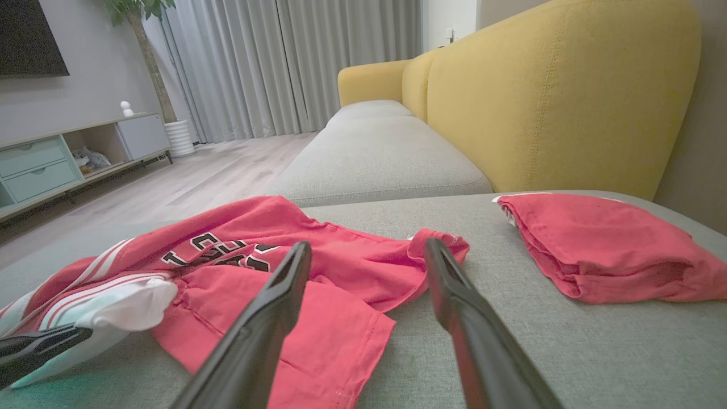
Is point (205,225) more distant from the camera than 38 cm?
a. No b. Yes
a.

